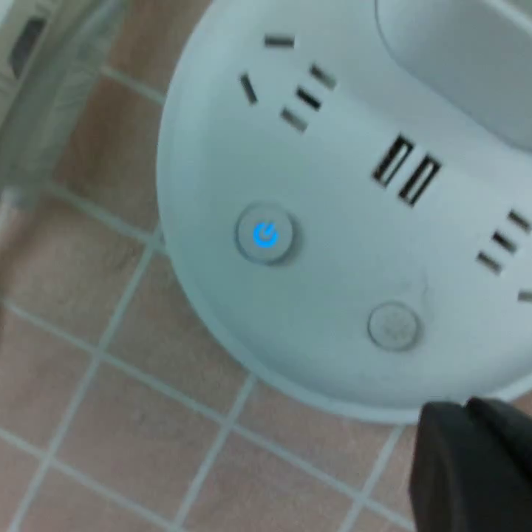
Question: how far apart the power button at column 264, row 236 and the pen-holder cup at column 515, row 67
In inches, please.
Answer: 2.8 in

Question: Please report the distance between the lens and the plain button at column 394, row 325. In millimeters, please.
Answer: 179 mm

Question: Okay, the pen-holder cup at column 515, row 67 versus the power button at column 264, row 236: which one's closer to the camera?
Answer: the pen-holder cup

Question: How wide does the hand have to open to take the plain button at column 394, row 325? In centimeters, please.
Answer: 1.4 cm

